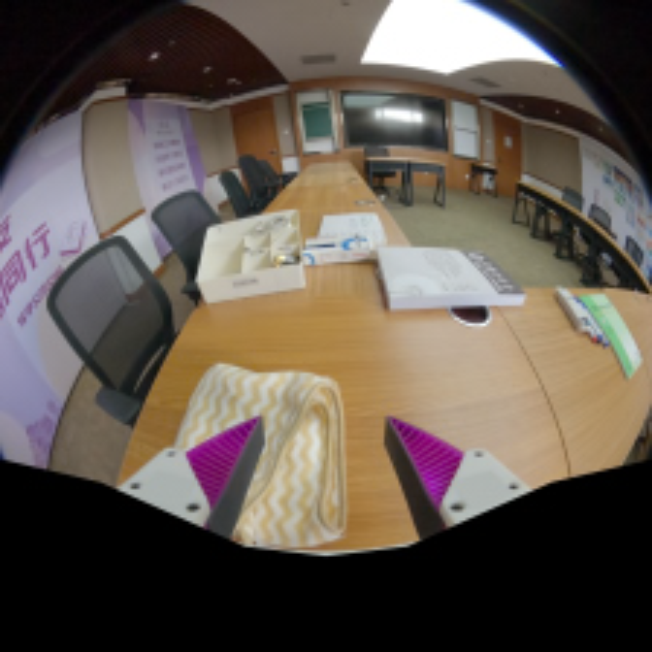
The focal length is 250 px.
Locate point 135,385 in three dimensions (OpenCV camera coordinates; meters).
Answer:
(-0.712, 0.226, 0.726)

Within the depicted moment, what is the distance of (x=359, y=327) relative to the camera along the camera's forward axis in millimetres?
389

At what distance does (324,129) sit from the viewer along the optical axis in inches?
158.19

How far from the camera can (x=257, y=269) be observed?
48.5cm

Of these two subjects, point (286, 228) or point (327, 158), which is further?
point (327, 158)

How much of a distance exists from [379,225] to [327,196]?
0.535m

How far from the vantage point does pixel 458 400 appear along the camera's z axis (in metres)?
0.272

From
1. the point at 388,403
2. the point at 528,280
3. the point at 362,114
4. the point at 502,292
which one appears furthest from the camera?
the point at 362,114

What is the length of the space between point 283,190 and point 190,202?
1.815 ft

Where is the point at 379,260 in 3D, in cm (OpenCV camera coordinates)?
(10.9, -13.2, 50.0)

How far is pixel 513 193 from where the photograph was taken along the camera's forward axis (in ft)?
15.115

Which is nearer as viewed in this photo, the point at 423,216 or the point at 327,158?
the point at 423,216

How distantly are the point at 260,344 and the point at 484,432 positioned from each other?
33.3cm

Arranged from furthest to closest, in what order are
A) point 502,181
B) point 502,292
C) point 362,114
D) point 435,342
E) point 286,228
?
point 502,181 → point 362,114 → point 286,228 → point 502,292 → point 435,342

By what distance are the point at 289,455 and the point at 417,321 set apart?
27.8 cm

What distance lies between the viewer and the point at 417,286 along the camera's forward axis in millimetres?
417

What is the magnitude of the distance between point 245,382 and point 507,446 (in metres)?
0.301

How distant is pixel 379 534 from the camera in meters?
0.170

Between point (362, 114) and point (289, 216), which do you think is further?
point (362, 114)

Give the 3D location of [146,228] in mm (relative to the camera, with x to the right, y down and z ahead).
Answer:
(-1965, -1059, 2113)

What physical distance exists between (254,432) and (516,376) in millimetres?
343

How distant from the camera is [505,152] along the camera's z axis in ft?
12.822

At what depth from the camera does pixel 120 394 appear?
46.2cm
